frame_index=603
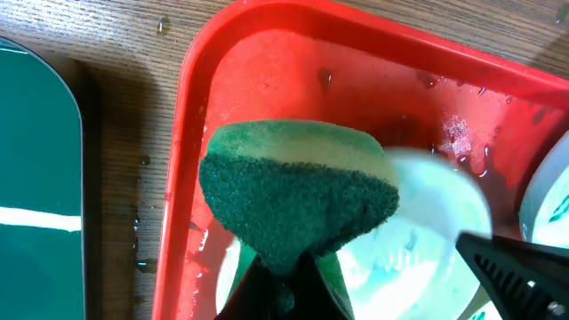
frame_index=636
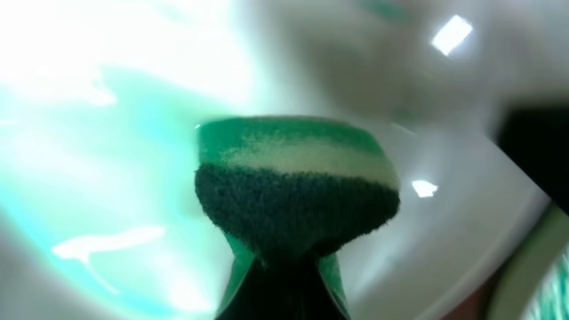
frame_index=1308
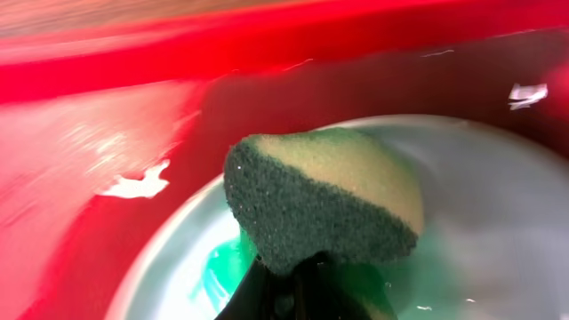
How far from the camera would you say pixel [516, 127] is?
110 mm.
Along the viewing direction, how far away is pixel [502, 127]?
109 mm.
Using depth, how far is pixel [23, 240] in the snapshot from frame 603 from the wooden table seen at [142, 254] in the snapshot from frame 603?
58 mm.
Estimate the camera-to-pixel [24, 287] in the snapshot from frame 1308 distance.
102 mm.
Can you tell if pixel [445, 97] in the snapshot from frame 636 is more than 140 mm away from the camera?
No.
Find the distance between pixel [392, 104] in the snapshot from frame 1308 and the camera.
106 mm.
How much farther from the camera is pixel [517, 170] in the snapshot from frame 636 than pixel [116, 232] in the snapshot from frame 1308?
29 mm.
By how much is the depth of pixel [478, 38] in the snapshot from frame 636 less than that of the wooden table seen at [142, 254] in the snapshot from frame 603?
70 mm.
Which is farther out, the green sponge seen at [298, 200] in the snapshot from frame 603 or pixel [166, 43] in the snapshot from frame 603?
Pixel [166, 43] in the snapshot from frame 603.
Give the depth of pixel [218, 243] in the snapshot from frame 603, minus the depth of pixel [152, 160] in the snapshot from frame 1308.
74 mm.
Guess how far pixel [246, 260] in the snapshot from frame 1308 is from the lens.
102 mm.
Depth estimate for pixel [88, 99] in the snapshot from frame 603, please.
124 mm.
